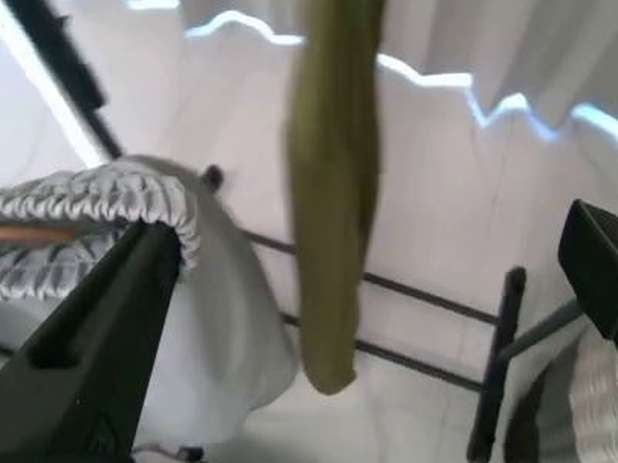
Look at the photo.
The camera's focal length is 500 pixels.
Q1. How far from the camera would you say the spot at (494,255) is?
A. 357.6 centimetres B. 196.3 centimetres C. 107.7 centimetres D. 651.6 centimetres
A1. C

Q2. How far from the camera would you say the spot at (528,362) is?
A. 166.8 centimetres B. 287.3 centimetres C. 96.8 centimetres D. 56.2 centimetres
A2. C

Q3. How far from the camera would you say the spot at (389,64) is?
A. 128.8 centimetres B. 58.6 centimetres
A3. A

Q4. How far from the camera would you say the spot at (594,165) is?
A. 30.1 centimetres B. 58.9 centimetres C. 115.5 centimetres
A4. C

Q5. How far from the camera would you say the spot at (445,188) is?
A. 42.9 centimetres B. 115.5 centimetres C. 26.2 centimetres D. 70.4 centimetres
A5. B

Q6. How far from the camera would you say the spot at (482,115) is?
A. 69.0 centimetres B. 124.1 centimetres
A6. B

